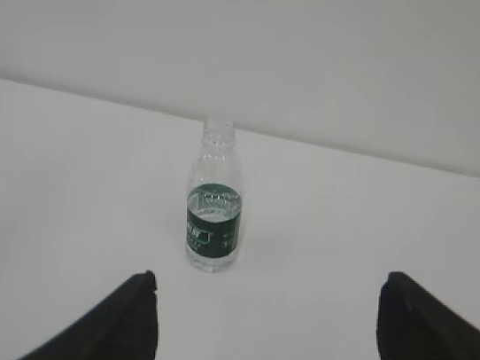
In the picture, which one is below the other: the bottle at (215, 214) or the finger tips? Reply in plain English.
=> The finger tips appear below the bottle at (215, 214) in the picture.
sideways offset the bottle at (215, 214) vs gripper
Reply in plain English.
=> Compared with the fingertips, the bottle at (215, 214) sits off to the side by 46 millimeters to the left.
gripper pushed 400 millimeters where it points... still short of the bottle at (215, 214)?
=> No.
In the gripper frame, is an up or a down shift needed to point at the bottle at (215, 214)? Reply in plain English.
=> In gripper coordinates, pointing straight at the bottle at (215, 214) requires the gripper to move down.
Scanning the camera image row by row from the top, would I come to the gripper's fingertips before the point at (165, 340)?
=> Yes.
